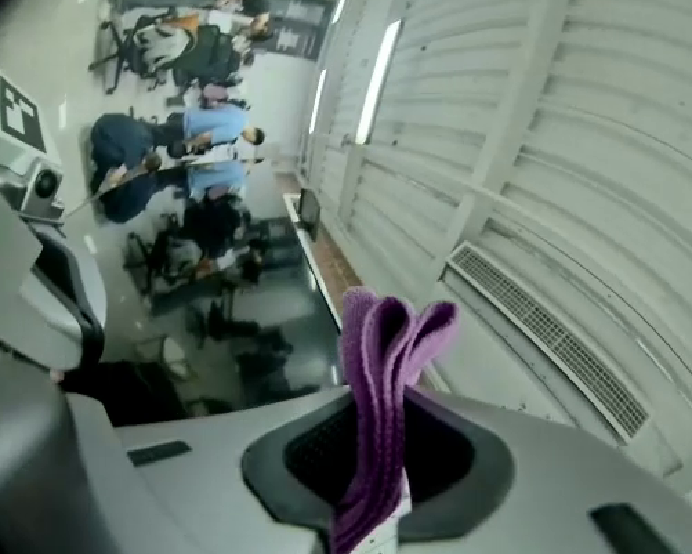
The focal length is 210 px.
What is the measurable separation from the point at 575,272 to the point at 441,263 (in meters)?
0.743

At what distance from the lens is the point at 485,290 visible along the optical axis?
0.844 meters

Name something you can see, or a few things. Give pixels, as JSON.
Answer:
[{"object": "cloth", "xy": [386, 365]}]

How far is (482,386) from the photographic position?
0.819m

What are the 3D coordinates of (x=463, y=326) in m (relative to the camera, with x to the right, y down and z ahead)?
(0.604, 0.257, 0.948)

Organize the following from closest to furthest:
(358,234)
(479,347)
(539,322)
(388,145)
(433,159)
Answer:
(539,322) → (479,347) → (433,159) → (388,145) → (358,234)

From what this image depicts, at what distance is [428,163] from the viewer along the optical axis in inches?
58.64

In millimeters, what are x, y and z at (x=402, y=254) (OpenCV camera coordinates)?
(532, -214, 1916)

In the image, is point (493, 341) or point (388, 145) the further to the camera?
point (388, 145)

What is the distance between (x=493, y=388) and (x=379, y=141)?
2.500m

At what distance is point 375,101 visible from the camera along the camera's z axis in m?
1.458

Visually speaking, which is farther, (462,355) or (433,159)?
(433,159)

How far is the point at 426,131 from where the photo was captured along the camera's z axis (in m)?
1.465

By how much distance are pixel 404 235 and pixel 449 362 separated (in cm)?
122.2

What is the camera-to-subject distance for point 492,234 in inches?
41.03

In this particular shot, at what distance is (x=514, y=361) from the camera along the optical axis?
698 millimetres

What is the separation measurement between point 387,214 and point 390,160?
1.858 feet

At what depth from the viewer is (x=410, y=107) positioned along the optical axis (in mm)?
1580
